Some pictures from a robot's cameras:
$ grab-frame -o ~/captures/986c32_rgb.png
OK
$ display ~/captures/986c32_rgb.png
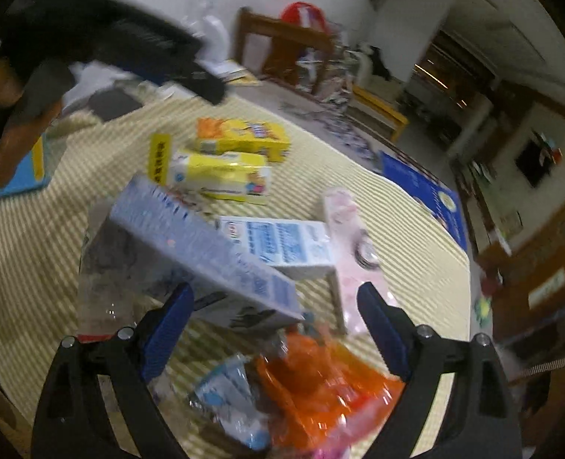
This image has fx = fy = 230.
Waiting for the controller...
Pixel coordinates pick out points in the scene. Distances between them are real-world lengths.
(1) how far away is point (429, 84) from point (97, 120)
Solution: I get 231.2 in.
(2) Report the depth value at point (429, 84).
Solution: Depth: 142.8 in.
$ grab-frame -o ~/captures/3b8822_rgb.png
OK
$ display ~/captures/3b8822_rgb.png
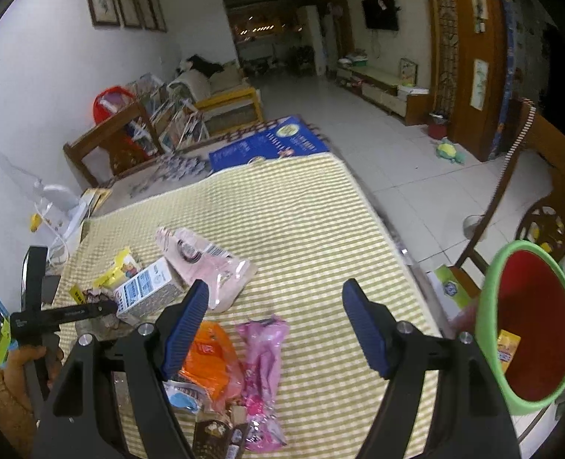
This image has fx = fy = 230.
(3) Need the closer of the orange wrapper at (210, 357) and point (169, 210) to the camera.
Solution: The orange wrapper at (210, 357) is nearer.
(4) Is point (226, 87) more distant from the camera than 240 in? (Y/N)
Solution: N
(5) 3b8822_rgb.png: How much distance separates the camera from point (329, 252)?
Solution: About 12.0 in from the camera.
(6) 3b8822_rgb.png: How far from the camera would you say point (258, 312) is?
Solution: Roughly 10.5 in from the viewpoint.
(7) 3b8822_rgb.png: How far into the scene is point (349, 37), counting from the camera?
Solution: Approximately 104.7 in.
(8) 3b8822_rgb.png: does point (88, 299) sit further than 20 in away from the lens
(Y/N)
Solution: N
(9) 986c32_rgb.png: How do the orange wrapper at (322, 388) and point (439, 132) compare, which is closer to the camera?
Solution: Should be the orange wrapper at (322, 388).
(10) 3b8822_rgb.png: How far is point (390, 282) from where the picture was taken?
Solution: Somewhere near 10.2 in.
